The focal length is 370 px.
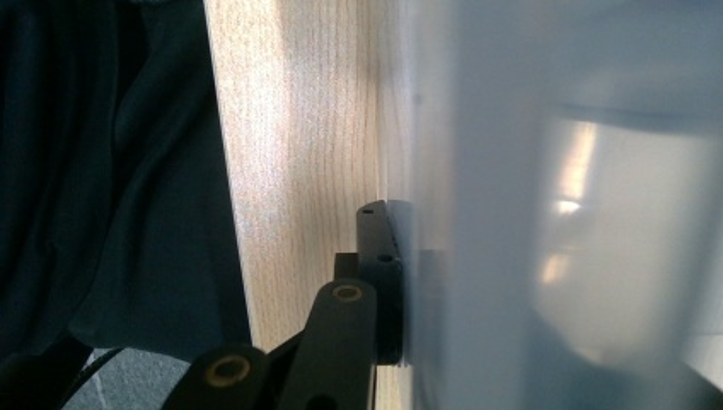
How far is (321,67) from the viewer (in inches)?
3.37

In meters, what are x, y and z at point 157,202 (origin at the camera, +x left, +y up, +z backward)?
(0.100, 0.001, -0.181)

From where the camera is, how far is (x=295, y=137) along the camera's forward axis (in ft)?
0.361

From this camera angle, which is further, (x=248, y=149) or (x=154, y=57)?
(x=154, y=57)

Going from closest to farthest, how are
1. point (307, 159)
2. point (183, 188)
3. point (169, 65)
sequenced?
1. point (307, 159)
2. point (169, 65)
3. point (183, 188)

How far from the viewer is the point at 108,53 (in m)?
0.158

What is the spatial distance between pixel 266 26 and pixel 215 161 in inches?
3.98

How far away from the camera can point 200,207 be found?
0.185 metres

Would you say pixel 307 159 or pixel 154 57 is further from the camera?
pixel 154 57

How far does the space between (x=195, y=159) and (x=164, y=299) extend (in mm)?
76

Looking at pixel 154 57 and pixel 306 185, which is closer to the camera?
pixel 306 185

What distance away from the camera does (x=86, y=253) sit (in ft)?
0.606

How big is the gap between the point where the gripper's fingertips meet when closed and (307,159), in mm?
32

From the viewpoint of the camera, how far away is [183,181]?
0.594 feet

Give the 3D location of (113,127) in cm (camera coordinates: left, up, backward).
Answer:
(11.1, 3.5, -16.5)

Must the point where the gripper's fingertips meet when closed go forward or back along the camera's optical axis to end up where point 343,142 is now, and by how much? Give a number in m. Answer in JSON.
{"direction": "back", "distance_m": 0.022}

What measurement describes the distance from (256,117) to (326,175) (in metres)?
0.030

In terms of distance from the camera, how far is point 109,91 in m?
0.162

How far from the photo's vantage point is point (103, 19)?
0.505ft

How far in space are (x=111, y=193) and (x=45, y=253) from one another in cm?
4.4

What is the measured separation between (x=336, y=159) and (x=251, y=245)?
0.042m

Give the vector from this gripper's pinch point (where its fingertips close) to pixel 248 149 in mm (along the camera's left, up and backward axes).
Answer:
(42, 23, 3)

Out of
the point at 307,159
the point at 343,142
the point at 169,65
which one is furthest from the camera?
the point at 169,65

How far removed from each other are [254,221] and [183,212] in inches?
3.51

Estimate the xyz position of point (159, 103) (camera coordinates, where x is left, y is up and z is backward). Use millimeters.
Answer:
(91, 46, -166)

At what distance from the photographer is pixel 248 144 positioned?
10.9 cm

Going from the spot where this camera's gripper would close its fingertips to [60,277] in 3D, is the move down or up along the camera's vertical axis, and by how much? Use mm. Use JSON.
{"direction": "down", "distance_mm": 30}
